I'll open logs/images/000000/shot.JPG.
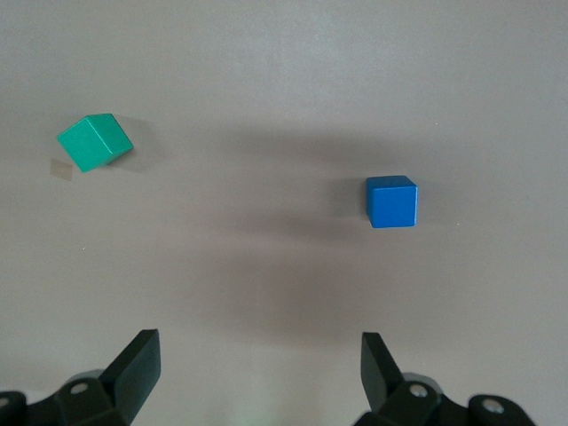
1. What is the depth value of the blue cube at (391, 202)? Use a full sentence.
The estimated depth of the blue cube at (391, 202) from the camera is 387 mm.
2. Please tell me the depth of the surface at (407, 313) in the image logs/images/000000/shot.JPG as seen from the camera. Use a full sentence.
The camera is separated from the surface at (407, 313) in the image logs/images/000000/shot.JPG by 490 mm.
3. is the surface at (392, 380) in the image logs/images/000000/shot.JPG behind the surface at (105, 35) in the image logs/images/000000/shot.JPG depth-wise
No.
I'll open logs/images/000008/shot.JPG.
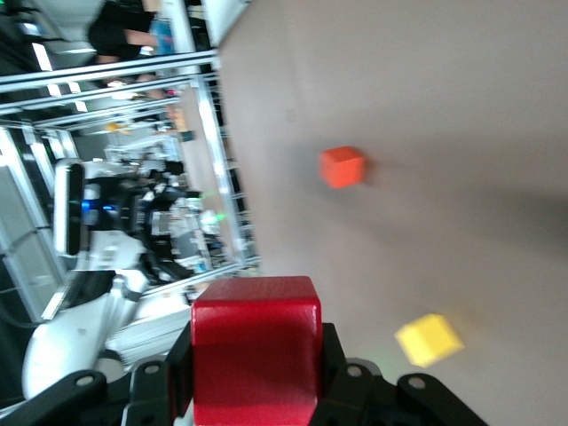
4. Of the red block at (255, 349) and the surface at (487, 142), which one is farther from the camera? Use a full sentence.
In this photo, of the surface at (487, 142) and the red block at (255, 349), the more distant one is the surface at (487, 142).
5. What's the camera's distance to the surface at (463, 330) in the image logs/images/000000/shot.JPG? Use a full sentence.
The camera sees the surface at (463, 330) in the image logs/images/000000/shot.JPG at a depth of 494 mm.
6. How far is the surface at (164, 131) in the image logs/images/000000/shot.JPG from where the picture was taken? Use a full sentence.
As far as I can tell, the surface at (164, 131) in the image logs/images/000000/shot.JPG is 426 mm from the camera.
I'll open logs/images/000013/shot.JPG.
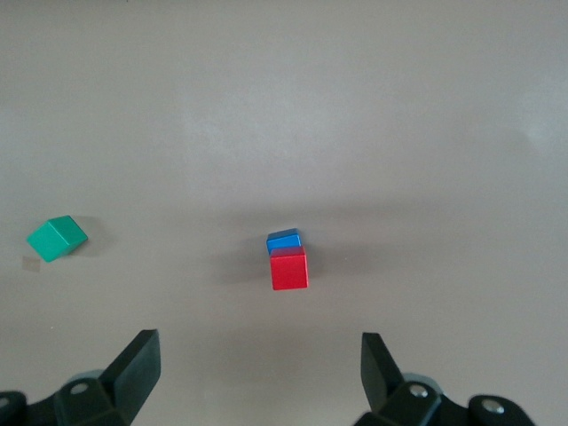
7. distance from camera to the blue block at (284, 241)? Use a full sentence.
The z-distance from the camera to the blue block at (284, 241) is 517 mm.
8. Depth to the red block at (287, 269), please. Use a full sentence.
The red block at (287, 269) is at a depth of 471 mm.
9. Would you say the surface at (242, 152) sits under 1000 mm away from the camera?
Yes.
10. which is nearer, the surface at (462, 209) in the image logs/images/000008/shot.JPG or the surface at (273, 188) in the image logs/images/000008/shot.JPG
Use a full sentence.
Of the surface at (462, 209) in the image logs/images/000008/shot.JPG and the surface at (273, 188) in the image logs/images/000008/shot.JPG, the lower depth value goes to the surface at (462, 209) in the image logs/images/000008/shot.JPG.
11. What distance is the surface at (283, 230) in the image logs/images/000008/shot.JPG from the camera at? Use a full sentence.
Seen from the camera, the surface at (283, 230) in the image logs/images/000008/shot.JPG lies at a depth of 1079 mm.
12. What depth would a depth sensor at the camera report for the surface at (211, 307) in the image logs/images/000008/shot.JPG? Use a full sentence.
The camera sees the surface at (211, 307) in the image logs/images/000008/shot.JPG at a depth of 134 mm.
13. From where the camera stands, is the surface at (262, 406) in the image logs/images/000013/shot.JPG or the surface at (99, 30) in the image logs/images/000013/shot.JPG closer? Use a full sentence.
Of the surface at (262, 406) in the image logs/images/000013/shot.JPG and the surface at (99, 30) in the image logs/images/000013/shot.JPG, the lower depth value goes to the surface at (99, 30) in the image logs/images/000013/shot.JPG.
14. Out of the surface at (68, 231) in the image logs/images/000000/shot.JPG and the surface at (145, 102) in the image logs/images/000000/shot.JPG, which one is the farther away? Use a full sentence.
Comparing how far the surface at (68, 231) in the image logs/images/000000/shot.JPG and the surface at (145, 102) in the image logs/images/000000/shot.JPG are from the camera, the farther is the surface at (68, 231) in the image logs/images/000000/shot.JPG.
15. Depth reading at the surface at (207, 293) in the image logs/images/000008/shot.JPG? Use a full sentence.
From the lens, the surface at (207, 293) in the image logs/images/000008/shot.JPG is about 146 mm away.
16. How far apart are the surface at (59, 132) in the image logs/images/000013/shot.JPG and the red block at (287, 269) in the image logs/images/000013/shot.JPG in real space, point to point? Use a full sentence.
The segment joining the surface at (59, 132) in the image logs/images/000013/shot.JPG and the red block at (287, 269) in the image logs/images/000013/shot.JPG has a length of 421 mm.
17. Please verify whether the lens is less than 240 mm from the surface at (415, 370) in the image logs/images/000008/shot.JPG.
No.
